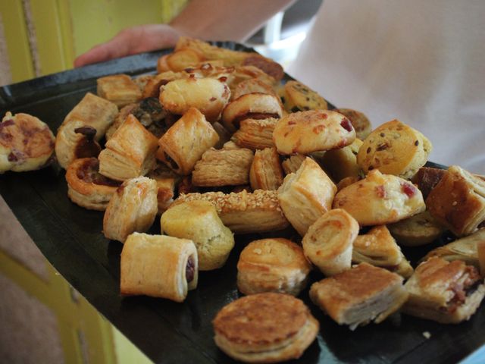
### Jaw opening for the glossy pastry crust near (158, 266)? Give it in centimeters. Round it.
4 cm

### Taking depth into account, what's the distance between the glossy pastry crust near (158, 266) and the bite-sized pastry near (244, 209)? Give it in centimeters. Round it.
6 cm

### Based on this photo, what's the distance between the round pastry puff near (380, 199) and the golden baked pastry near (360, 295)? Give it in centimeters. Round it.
6 cm

